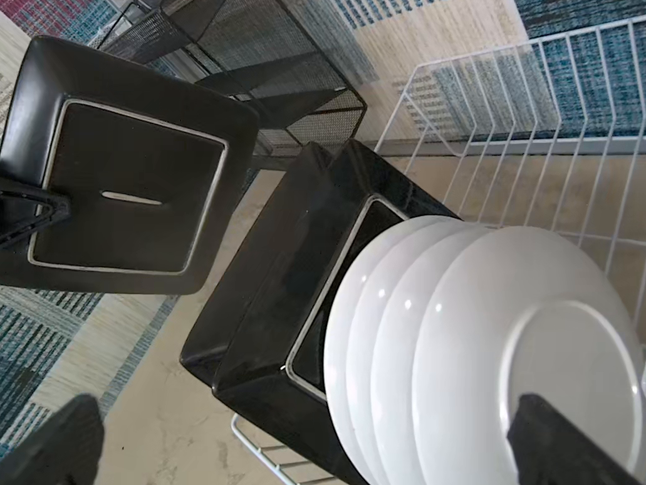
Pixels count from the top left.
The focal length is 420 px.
Give the distance from the end effector fingertips to the plate @ (525, 325). Tell me briefly.
Approximately 20.5 centimeters.
